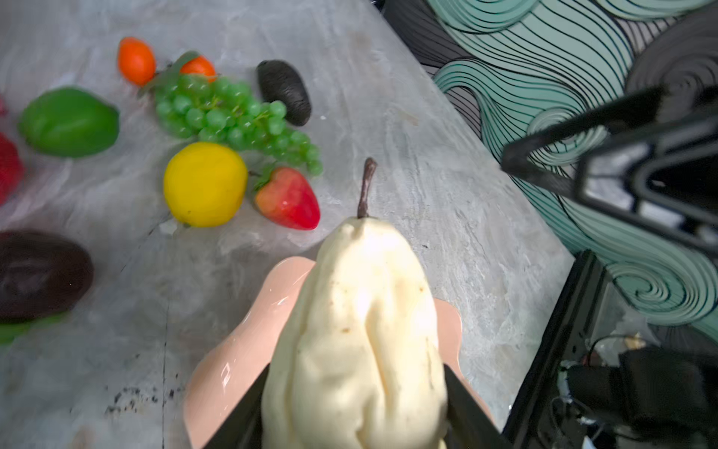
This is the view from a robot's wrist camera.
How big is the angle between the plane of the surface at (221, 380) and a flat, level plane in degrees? 51 deg
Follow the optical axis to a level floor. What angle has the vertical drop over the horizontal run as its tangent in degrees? 55 deg
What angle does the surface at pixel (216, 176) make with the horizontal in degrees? 16 deg
